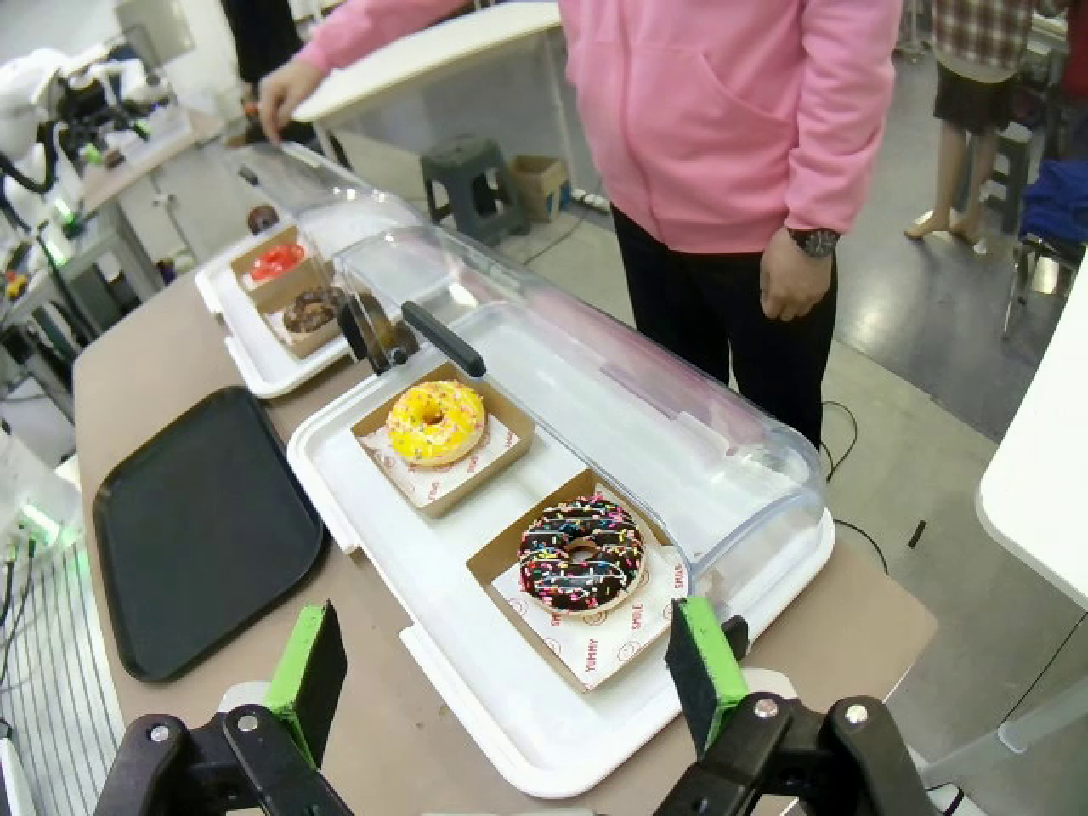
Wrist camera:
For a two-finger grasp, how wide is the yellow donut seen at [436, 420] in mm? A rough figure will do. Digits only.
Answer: 95
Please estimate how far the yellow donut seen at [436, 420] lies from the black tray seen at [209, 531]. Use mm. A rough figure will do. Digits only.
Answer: 275
